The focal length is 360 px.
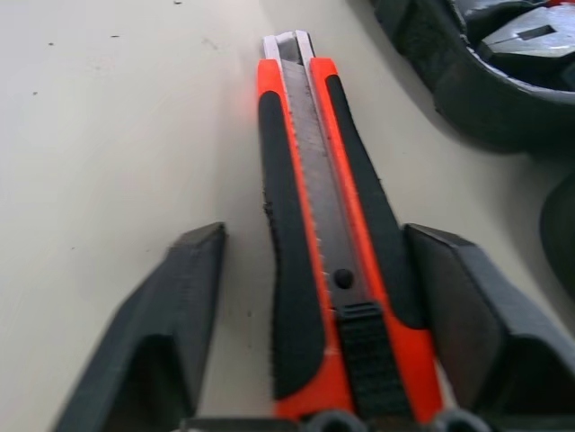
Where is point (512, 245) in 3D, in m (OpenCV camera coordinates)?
(0.066, 0.008, 0.104)

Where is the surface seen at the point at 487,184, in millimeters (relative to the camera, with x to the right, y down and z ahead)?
(64, -11, 112)

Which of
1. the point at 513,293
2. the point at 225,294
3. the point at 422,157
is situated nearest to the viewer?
the point at 513,293

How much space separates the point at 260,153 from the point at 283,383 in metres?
0.07

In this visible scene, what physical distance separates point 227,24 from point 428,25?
75mm

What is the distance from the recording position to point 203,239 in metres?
0.09

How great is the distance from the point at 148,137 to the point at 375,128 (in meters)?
0.07

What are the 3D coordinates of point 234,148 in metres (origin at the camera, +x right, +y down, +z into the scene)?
(-0.017, -0.022, 0.113)

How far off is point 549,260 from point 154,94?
135 mm

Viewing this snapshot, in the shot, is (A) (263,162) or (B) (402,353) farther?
(A) (263,162)

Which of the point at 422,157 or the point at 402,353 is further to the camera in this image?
the point at 422,157

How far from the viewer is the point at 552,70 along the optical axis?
0.370ft

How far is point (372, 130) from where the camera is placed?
11.9 cm

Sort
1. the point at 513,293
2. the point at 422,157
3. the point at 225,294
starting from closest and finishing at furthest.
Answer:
the point at 513,293, the point at 225,294, the point at 422,157

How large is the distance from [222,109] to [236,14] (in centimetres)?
5.1

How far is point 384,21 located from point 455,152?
5.8 centimetres

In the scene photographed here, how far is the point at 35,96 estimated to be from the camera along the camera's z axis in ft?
0.40

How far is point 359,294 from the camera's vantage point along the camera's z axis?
8.6 cm

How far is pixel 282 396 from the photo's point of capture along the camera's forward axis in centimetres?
7.6

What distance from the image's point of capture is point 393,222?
9.5cm

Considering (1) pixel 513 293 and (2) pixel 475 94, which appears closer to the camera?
(1) pixel 513 293

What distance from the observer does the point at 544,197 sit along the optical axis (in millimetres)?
111

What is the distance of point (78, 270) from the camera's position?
95 millimetres
